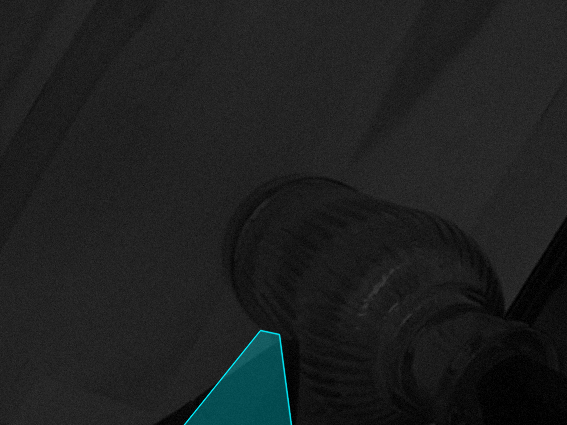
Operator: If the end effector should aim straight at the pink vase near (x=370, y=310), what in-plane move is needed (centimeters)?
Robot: 0.5 centimetres to the left, then 0.8 centimetres up
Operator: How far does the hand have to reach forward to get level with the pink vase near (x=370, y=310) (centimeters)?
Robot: 1.0 centimetres
